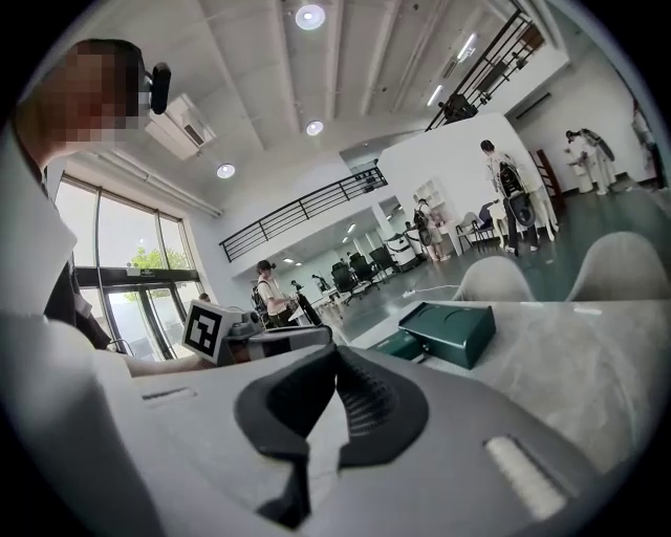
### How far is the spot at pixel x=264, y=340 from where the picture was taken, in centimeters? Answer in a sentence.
The spot at pixel x=264, y=340 lies at roughly 18 centimeters from the camera.

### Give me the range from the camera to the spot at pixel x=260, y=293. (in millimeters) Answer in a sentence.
Seen from the camera, the spot at pixel x=260, y=293 lies at a depth of 2389 millimeters.

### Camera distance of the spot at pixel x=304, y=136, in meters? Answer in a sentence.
From the viewpoint of this photo, the spot at pixel x=304, y=136 is 5.00 meters away.

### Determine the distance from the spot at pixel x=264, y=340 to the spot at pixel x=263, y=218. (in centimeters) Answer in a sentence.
The straight-line distance between the spot at pixel x=264, y=340 and the spot at pixel x=263, y=218 is 566 centimeters.

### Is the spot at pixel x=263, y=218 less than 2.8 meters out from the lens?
no

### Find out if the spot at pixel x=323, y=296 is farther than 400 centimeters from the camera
no

